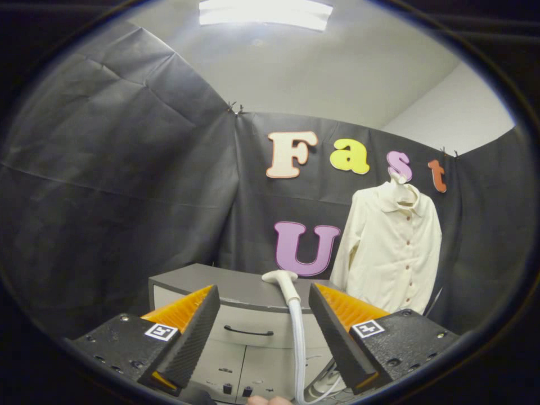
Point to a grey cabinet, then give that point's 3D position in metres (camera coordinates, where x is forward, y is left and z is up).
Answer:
(222, 283), at (0.441, 0.128, -0.249)

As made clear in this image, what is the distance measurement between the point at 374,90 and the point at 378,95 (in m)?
0.108

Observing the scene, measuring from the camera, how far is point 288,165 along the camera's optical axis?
91.7cm

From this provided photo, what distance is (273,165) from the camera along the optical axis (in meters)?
0.924

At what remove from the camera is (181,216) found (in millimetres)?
607

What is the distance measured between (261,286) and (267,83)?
7.247ft

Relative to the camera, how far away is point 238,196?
2.827 ft

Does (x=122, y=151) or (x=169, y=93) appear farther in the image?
(x=169, y=93)

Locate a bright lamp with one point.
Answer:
[264,12]

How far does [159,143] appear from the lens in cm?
49.4

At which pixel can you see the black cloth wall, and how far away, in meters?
[117,186], 0.370 meters

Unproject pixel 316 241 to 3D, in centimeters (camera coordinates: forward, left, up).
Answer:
(81.4, -21.5, -20.2)

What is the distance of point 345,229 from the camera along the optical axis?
22.55 inches

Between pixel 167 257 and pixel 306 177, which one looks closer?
pixel 167 257

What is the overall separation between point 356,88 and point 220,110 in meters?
1.828

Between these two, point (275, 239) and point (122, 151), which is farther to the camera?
point (275, 239)

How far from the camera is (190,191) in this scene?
0.657 metres

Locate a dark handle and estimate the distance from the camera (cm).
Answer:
[248,333], 28.5 cm

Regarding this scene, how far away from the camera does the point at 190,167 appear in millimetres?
663

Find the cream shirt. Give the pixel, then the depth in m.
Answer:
(392, 248), 0.480 m

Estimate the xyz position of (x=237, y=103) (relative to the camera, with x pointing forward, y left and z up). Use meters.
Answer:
(1.056, 0.217, 0.767)

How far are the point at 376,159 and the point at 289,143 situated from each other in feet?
1.697
